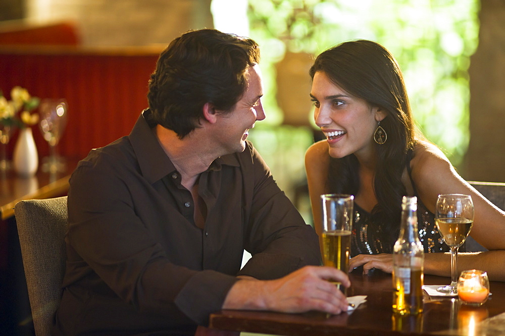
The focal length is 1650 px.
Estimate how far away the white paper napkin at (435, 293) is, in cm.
332.7
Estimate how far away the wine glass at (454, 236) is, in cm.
331.9
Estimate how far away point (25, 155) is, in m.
5.601
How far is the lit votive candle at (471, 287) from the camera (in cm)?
325.2
